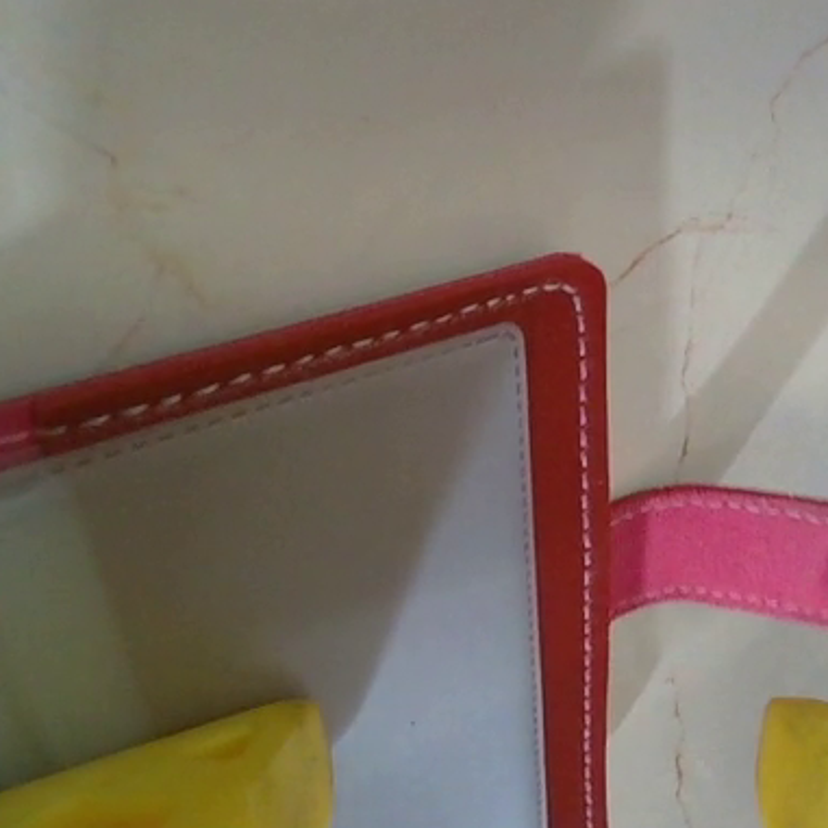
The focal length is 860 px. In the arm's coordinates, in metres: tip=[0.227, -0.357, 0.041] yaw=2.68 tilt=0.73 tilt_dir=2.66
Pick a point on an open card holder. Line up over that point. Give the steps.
Open card holder: at (377, 472)
Where the gripper would land: (451, 664)
Gap right in the picture: about -0.007 m
Gap up in the picture: about 0.029 m
Picture right, in the arm's axes = (cos(yaw), sin(yaw)) = (cos(2.68), sin(2.68)) = (-0.895, 0.445)
Picture up, in the arm's axes = (-sin(yaw), cos(yaw)) = (-0.445, -0.895)
Move = gap right * picture right + gap up * picture up = -0.007 * (-0.895, 0.445) + 0.029 * (-0.445, -0.895) = (-0.007, -0.029) m
Goal = tip + move = (0.227, -0.357) + (-0.007, -0.029) = (0.220, -0.386) m
Length of the move = sqrt((-0.007)^2 + (-0.029)^2) = 0.030 m
Lined up to begin with (within 0.02 m)? 0.030 >= 0.02, so no
